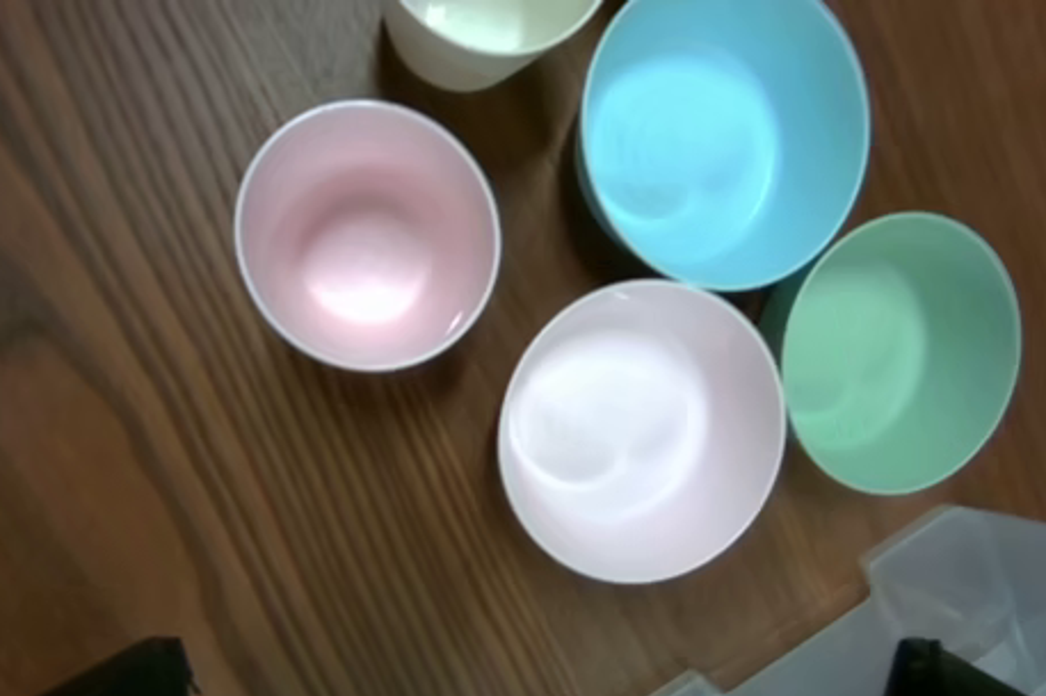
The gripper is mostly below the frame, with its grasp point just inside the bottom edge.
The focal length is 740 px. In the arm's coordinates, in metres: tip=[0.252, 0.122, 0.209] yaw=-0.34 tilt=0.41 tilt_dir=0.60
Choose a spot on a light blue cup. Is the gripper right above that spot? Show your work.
Light blue cup: pixel (727, 110)
Where the gripper would land: (409, 424)
Gap right in the picture ~ 0.139 m
Gap up in the picture ~ 0.134 m
Picture right, in the arm's axes = (cos(yaw), sin(yaw)) = (cos(-0.34), sin(-0.34)) = (0.943, -0.333)
Picture up, in the arm's axes = (-sin(yaw), cos(yaw)) = (0.333, 0.943)
Move = gap right * picture right + gap up * picture up = 0.139 * (0.943, -0.333) + 0.134 * (0.333, 0.943) = (0.176, 0.080) m
Target = tip + move = (0.252, 0.122) + (0.176, 0.080) = (0.428, 0.202) m
Length of the move = sqrt(0.176**2 + 0.080**2) = 0.193 m
Lined up (within 0.02 m)? 0.193 >= 0.02, so no
